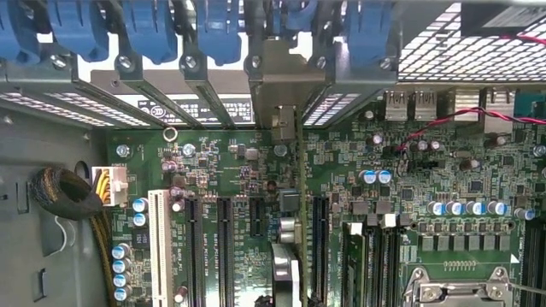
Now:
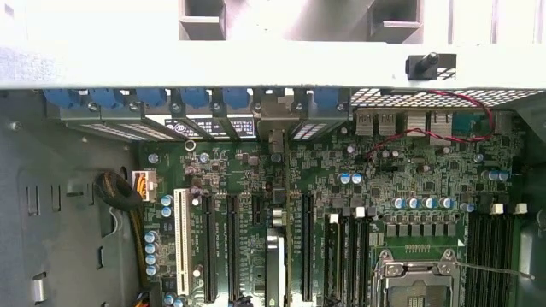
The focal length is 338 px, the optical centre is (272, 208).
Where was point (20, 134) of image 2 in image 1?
out of view
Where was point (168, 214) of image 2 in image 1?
[142, 222]
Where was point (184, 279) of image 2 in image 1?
[162, 305]
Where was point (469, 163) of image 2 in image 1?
[527, 158]
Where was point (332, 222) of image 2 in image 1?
[354, 234]
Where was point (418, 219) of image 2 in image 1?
[461, 228]
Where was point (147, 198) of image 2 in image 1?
[112, 202]
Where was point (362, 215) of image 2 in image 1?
[393, 224]
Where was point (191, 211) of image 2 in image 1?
[172, 219]
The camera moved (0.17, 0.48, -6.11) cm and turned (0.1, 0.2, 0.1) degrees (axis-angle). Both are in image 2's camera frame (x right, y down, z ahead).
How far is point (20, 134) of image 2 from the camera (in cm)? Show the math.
Same point in image 1: out of view, so can't triangulate
Depth by eye ≈ 14.9 cm
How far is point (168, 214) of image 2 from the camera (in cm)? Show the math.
Same point in image 1: (142, 222)
Lens distortion: small
Corrected for the turn = (142, 222) rotated by (-0.1, -0.2, -0.1) degrees = (141, 223)
Parallax in x = 141 - 168 = -27 px
Pixels from centre = 141 - 272 = -131 px
Depth = (focal length × move right - pixels from centre × move ahead) / parallax = (338 × 0.17 - (-131) × (-6.11)) / (-27) = (57.46 - 800.41) / (-27) = -742.95 / (-27) = 27.5 cm
